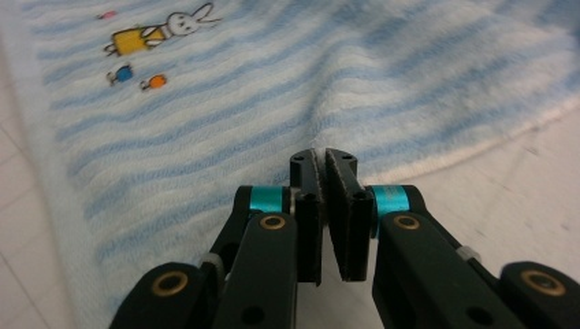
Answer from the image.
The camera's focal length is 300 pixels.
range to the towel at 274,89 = 5.5 in
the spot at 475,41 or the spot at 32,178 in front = the spot at 32,178
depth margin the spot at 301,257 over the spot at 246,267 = 0.9 in
